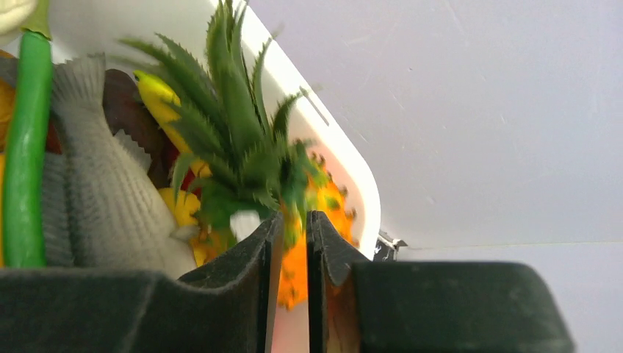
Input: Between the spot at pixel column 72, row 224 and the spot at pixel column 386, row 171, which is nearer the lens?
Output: spot at pixel column 72, row 224
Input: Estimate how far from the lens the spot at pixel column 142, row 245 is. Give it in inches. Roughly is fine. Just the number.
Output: 7
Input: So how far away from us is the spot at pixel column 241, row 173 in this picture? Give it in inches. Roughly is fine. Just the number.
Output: 6
